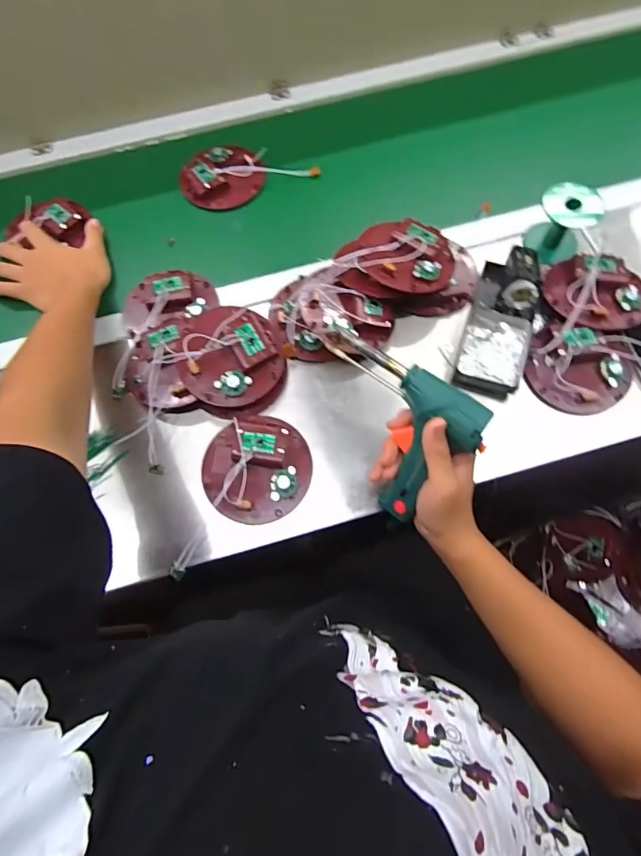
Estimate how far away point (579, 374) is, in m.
0.52
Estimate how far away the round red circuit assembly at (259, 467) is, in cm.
50.8
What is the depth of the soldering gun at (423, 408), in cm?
45.6
